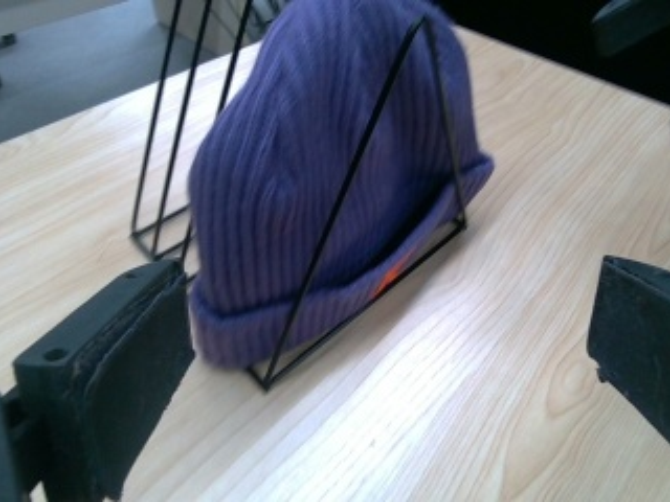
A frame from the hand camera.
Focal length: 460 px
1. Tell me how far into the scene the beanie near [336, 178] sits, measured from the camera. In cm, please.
Approx. 20.8 centimetres
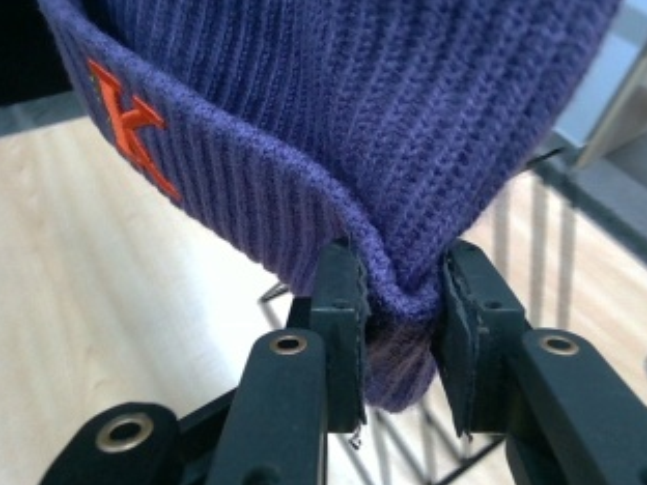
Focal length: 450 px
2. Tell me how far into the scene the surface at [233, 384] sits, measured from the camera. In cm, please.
Approx. 33.4 centimetres
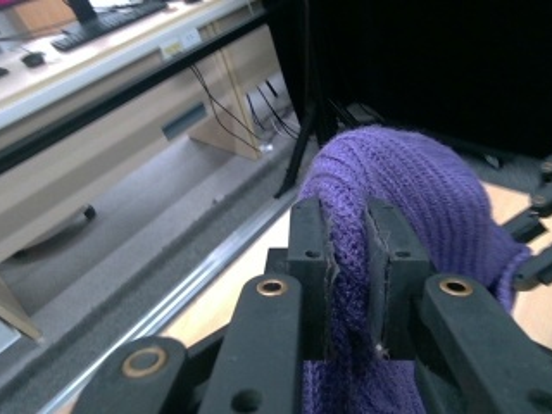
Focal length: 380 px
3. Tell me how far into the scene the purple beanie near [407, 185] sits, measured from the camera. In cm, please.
Approx. 12.4 centimetres
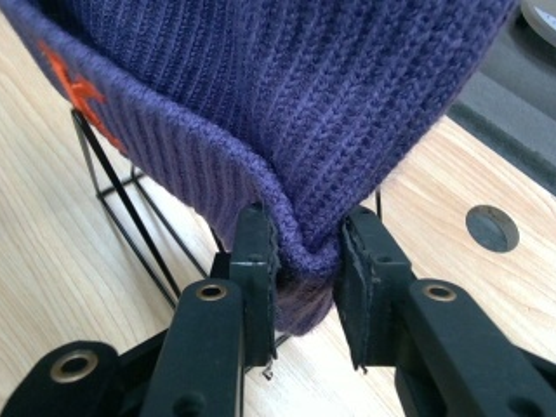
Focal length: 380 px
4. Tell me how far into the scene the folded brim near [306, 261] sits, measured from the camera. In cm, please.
Approx. 8.1 centimetres
